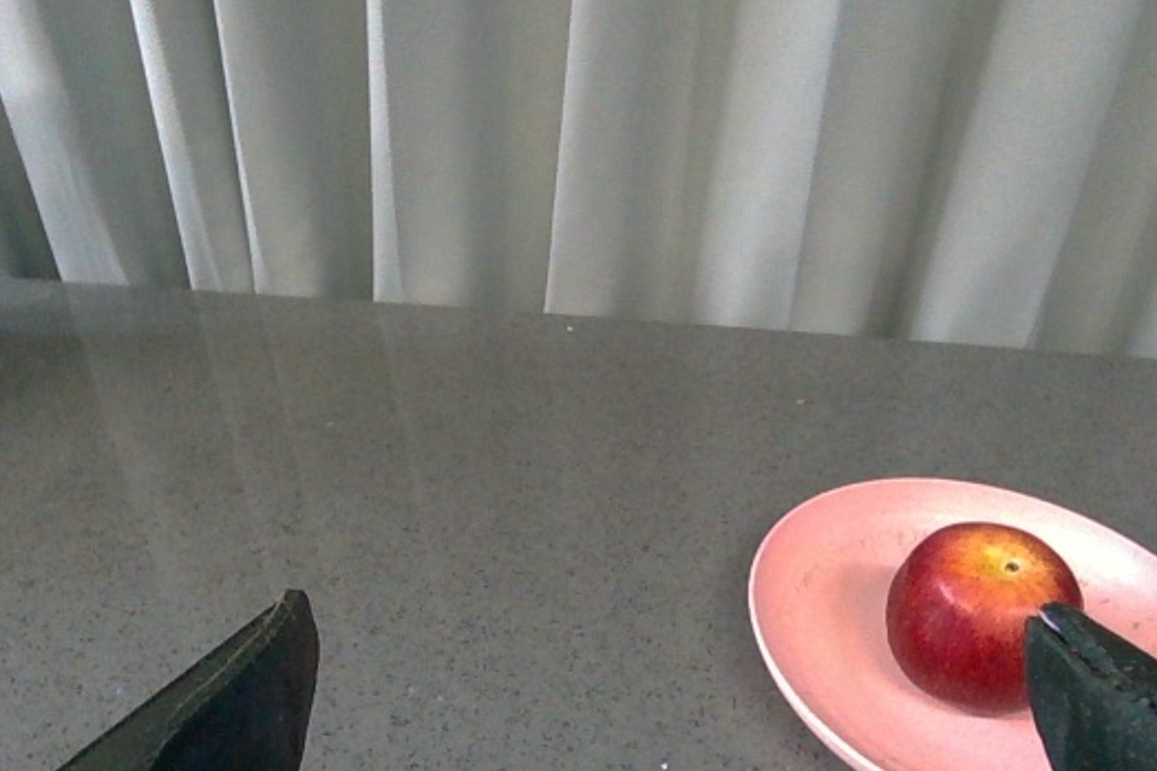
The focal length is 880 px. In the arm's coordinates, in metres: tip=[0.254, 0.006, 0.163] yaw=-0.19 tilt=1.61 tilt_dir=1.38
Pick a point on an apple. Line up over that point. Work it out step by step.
Apple: at (968, 586)
Spot straight below the gripper: below the picture
Offset right in the picture ≈ 0.155 m
Offset up in the picture ≈ 0.213 m
Picture right, in the arm's axes = (cos(yaw), sin(yaw)) = (cos(-0.19), sin(-0.19)) = (0.982, -0.189)
Picture up, in the arm's axes = (-sin(yaw), cos(yaw)) = (0.189, 0.982)
Move = offset right × picture right + offset up × picture up = 0.155 × (0.982, -0.189) + 0.213 × (0.189, 0.982) = (0.192, 0.180) m
New position = tip + move = (0.254, 0.006) + (0.192, 0.180) = (0.446, 0.186) m
Distance to move = √(0.192² + 0.180²) = 0.263 m
Lined up before the move (within 0.02 m)? 0.263 ≥ 0.02, so no
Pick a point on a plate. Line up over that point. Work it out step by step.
Plate: at (952, 761)
Spot straight below the gripper: below the picture
Offset right in the picture ≈ 0.152 m
Offset up in the picture ≈ 0.181 m
Picture right, in the arm's axes = (cos(yaw), sin(yaw)) = (cos(-0.19), sin(-0.19)) = (0.982, -0.189)
Picture up, in the arm's axes = (-sin(yaw), cos(yaw)) = (0.189, 0.982)
Move = offset right × picture right + offset up × picture up = 0.152 × (0.982, -0.189) + 0.181 × (0.189, 0.982) = (0.183, 0.149) m
New position = tip + move = (0.254, 0.006) + (0.183, 0.149) = (0.437, 0.155) m
Distance to move = √(0.183² + 0.149²) = 0.236 m
Lined up before the move (within 0.02 m)? 0.236 ≥ 0.02, so no
